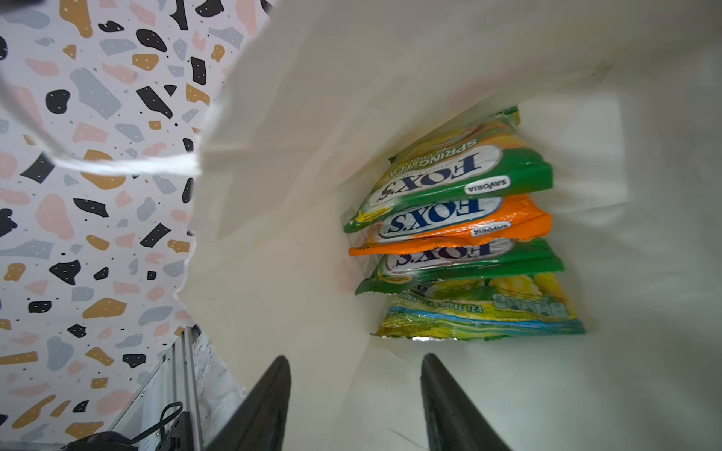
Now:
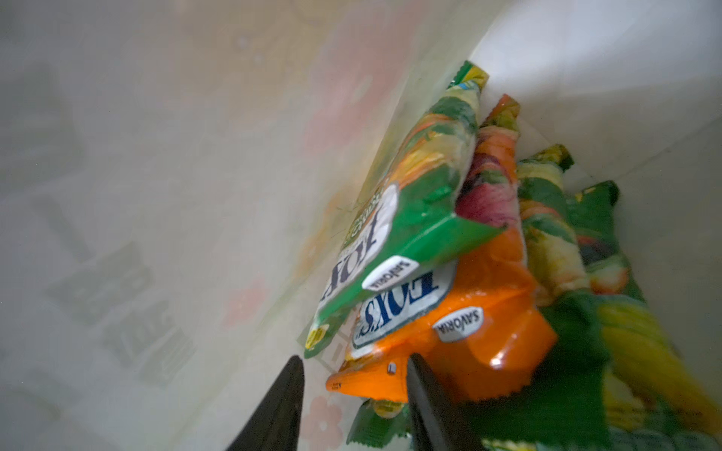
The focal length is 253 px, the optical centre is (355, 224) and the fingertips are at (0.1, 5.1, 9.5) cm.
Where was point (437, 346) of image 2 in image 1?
[467, 239]
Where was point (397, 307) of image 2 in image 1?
[440, 218]
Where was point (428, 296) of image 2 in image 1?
[475, 213]
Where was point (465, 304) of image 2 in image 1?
[505, 219]
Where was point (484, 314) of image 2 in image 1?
[512, 226]
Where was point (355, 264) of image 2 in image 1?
[445, 177]
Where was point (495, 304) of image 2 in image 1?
[527, 220]
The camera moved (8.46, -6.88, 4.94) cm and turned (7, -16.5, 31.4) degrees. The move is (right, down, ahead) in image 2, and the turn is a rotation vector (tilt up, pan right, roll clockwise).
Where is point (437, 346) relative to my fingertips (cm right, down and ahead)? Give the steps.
In image 1: (467, 239)
Lens distortion: small
Corrected for the turn = (467, 239) rotated by (-7, 16.5, -31.4) degrees = (564, 180)
Shift in y = 180 - 346 = -166 px
Pixels from centre = 180 - 224 = -44 px
Depth = (focal length * move down - pixels from centre * move ahead) / shift = (253 * (-6.88) - (-44) * 4.94) / (-166) = (-1740.64 - (-217.36)) / (-166) = -1523.28 / (-166) = 9.2 cm
Right of the camera ~ 3.0 cm
Down from the camera ~ 4.1 cm
Offset = (right, down, depth) - fingertips = (3.0, 4.1, 9.2) - (0.1, 5.1, 9.5) = (2.9, -1.0, -0.3) cm
If I closed now, would that point be between the fingertips? maybe
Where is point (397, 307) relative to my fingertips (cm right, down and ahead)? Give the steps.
In image 1: (440, 218)
Lens distortion: small
Corrected for the turn = (440, 218) rotated by (-7, 16.5, -31.4) degrees = (517, 178)
Shift in y = 178 - 307 = -129 px
Pixels from centre = 178 - 224 = -46 px
Depth = (focal length * move down - pixels from centre * move ahead) / shift = (253 * (-6.88) - (-46) * 4.94) / (-129) = (-1740.64 - (-227.24)) / (-129) = -1513.4 / (-129) = 11.7 cm
Right of the camera ~ 1.9 cm
Down from the camera ~ 3.6 cm
Offset = (right, down, depth) - fingertips = (1.9, 3.6, 11.7) - (0.1, 5.1, 9.5) = (1.8, -1.5, 2.2) cm
If I closed now, would that point be between the fingertips? no
